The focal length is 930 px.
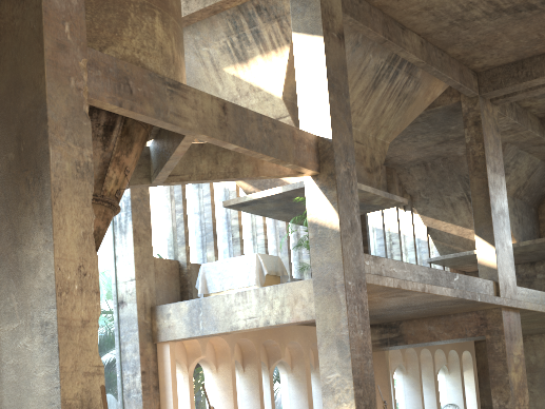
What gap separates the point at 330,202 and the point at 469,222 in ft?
45.6

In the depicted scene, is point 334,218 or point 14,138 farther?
point 334,218

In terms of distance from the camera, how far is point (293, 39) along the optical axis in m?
16.5

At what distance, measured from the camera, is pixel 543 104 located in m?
25.2

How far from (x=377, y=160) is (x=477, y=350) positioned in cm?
1209

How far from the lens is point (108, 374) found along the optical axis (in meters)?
57.9

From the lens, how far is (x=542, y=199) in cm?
3044

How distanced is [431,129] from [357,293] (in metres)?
10.1

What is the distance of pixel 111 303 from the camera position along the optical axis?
5870 centimetres

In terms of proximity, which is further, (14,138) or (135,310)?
(135,310)

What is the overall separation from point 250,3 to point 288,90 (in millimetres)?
1783

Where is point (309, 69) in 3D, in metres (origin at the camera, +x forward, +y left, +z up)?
(16.17, -0.61, 2.27)

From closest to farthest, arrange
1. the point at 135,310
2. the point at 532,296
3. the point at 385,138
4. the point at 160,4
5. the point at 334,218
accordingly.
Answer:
the point at 160,4 < the point at 334,218 < the point at 135,310 < the point at 385,138 < the point at 532,296

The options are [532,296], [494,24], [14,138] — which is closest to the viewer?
[14,138]

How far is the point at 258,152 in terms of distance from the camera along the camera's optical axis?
1428 cm

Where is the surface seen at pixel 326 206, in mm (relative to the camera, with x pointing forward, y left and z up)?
(15569, -884, -39)

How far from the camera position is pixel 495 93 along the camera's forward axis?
73.0ft

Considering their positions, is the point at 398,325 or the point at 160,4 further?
the point at 398,325

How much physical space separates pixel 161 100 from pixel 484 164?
447 inches

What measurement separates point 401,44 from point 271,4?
309 centimetres

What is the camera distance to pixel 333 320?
1515 cm

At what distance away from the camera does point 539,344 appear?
29.8 m

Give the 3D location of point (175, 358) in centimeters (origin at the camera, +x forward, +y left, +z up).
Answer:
(1779, 189, -300)
